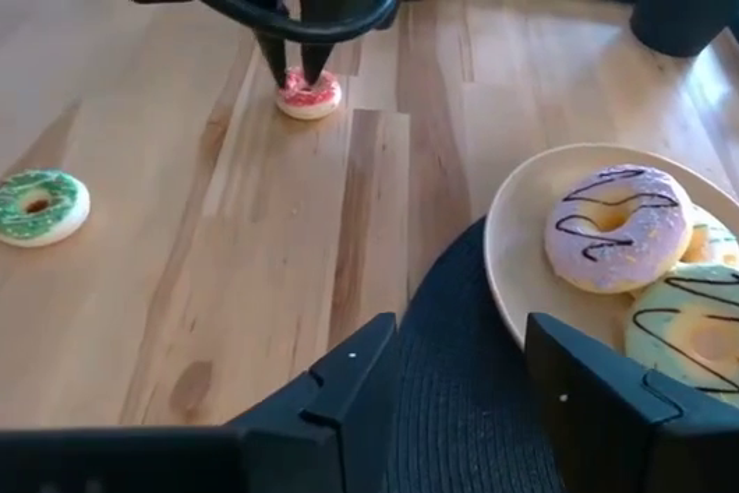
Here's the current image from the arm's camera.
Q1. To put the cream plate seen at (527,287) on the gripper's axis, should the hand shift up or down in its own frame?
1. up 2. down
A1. 2

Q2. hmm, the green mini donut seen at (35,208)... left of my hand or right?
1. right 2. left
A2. 2

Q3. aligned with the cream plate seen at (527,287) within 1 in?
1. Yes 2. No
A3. 2

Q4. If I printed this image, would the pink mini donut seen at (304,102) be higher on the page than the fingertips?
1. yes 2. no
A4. 1

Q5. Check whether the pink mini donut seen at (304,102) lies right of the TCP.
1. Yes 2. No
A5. 2

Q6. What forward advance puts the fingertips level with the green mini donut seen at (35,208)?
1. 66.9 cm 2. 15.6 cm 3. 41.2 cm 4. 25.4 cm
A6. 2

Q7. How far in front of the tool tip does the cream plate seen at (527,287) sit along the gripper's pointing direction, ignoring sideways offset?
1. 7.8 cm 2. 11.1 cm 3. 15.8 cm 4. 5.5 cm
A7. 3

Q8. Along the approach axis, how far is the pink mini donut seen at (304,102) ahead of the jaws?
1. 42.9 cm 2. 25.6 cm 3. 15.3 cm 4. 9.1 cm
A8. 2

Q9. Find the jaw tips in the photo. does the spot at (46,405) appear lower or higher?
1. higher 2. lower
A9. 2

